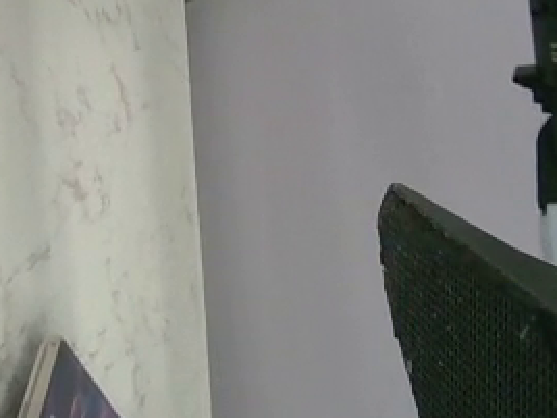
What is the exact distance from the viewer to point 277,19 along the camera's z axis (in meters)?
1.073

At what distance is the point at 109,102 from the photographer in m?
0.874

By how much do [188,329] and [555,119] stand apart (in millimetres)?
545

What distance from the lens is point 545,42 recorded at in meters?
0.547

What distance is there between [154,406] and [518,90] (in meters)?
0.524

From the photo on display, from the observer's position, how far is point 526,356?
101 mm

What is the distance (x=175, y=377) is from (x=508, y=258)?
0.835 metres

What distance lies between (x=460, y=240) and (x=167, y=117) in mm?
894

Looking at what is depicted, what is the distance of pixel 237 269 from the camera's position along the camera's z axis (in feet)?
3.399

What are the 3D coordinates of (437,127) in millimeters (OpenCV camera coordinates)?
(180, -96, 975)

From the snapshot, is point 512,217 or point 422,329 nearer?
point 422,329

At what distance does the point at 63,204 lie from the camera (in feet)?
2.536

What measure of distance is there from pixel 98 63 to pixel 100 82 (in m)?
0.021

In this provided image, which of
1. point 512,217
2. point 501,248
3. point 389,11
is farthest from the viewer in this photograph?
point 389,11

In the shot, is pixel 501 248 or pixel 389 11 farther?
pixel 389 11

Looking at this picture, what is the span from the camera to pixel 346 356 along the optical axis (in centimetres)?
97.5

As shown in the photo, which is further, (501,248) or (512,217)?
(512,217)

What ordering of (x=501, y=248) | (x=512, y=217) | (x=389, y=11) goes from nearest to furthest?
1. (x=501, y=248)
2. (x=512, y=217)
3. (x=389, y=11)

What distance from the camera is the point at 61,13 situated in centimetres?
81.6

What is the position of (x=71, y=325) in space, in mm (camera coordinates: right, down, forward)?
(-193, 108, 757)

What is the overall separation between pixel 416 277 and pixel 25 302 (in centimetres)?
61.7

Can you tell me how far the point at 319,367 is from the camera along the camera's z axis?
3.228 ft

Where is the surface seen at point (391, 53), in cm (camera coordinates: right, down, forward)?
(13.5, -19.1, 100.9)
